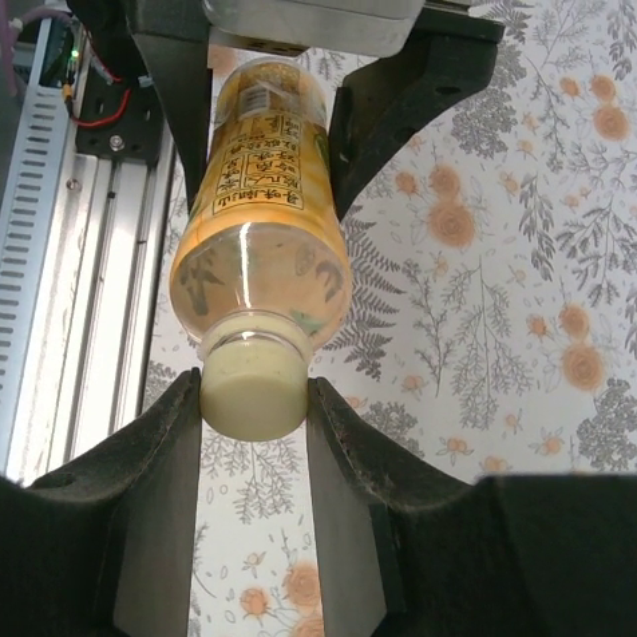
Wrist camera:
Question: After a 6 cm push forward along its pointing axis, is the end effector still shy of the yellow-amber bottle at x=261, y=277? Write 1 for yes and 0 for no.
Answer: 0

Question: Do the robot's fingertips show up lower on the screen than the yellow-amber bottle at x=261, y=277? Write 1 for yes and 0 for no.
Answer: 1.

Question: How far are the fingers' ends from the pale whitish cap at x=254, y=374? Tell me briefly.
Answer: The distance from the fingertips to the pale whitish cap at x=254, y=374 is 0.6 in.

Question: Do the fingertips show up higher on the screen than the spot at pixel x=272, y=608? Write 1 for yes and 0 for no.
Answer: 1.

